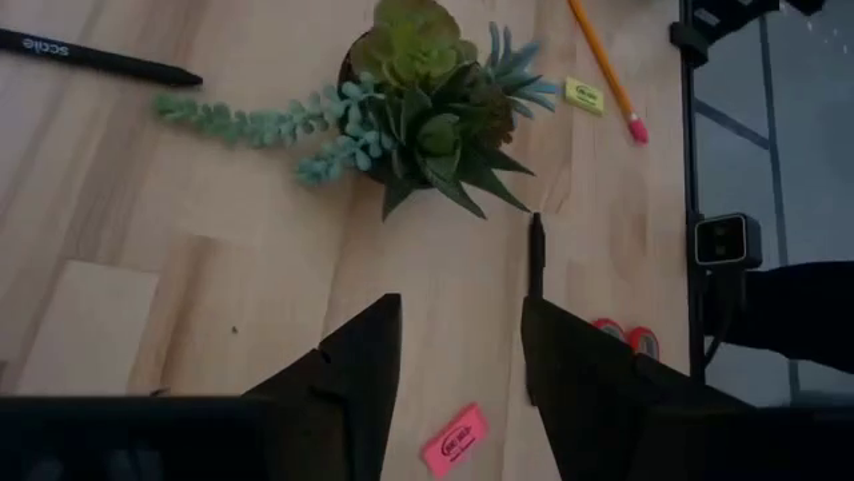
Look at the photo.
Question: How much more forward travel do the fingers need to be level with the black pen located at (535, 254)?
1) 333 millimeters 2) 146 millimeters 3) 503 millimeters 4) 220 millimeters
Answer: 4) 220 millimeters

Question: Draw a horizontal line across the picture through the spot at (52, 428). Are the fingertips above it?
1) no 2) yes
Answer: 2) yes

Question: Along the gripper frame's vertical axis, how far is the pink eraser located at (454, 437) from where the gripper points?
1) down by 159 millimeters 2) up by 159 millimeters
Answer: 1) down by 159 millimeters

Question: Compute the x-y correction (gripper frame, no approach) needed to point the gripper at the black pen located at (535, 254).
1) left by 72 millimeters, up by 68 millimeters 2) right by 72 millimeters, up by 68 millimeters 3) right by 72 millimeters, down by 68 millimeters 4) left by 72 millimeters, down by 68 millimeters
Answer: 3) right by 72 millimeters, down by 68 millimeters

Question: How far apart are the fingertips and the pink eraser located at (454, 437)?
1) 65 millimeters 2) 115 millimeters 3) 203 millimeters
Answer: 3) 203 millimeters

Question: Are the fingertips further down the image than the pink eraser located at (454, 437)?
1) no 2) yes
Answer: 1) no

